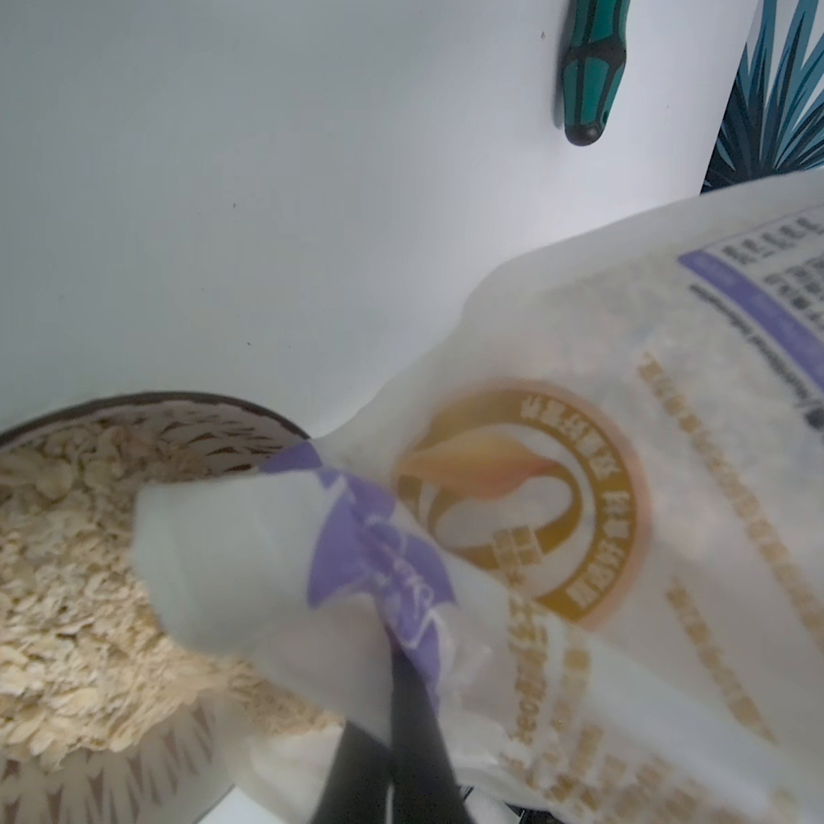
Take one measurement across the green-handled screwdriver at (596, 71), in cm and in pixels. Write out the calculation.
Actual size ≈ 3.2 cm
Opposite edges: (558, 69), (623, 74)
Apparent size = √((623 - 558)² + (74 - 69)²) = 65 px
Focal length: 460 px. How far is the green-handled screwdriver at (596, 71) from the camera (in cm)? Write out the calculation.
Depth = focal length × actual size / apparent size = 460 × 3.2 / 65 = 22.6 cm
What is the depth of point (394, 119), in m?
0.176
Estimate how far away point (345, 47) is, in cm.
15.3
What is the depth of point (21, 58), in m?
0.099
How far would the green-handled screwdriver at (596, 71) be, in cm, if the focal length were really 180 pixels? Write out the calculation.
Depth = focal length × actual size / apparent size = 180 × 3.2 / 65 = 8.9 cm
